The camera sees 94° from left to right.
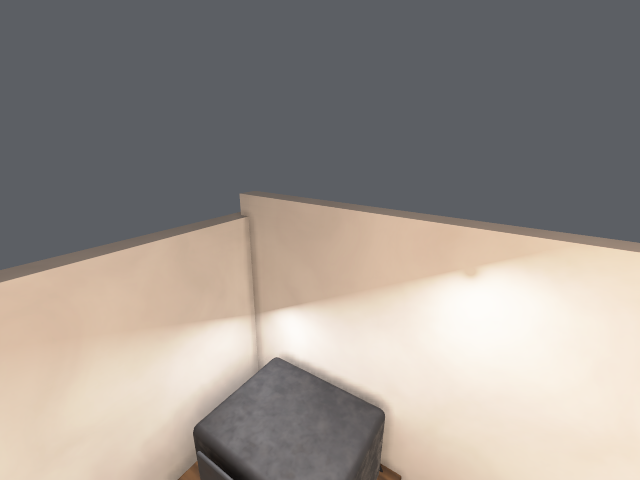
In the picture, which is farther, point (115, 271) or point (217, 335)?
point (217, 335)

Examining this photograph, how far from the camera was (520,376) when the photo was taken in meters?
0.899

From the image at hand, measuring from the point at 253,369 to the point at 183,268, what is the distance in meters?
0.770

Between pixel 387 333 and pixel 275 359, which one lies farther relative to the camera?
pixel 275 359

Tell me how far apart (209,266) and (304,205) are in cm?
46.9

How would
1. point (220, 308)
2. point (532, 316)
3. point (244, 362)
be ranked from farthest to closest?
point (244, 362), point (220, 308), point (532, 316)

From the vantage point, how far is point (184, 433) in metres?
1.285

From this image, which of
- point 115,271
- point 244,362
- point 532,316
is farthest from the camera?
point 244,362

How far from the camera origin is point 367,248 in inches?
42.20

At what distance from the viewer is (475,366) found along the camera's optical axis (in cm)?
96.7

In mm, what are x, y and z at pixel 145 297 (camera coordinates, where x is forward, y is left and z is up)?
(1029, 601, -198)

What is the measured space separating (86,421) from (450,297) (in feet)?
3.992

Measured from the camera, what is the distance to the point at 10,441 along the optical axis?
31.16 inches

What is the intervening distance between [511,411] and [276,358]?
949mm

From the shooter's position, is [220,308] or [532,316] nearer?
[532,316]

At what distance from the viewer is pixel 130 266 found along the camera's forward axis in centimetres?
96.8

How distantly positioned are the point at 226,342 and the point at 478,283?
1.098 m

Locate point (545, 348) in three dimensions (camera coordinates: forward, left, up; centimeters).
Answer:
(84.3, -63.6, -30.6)

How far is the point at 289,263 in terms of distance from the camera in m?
1.303

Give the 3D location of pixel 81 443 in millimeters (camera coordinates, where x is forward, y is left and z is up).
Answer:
(941, 752, -641)

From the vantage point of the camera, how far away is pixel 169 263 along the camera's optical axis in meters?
1.081

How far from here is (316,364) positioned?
4.514 feet

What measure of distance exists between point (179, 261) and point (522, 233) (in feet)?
3.681
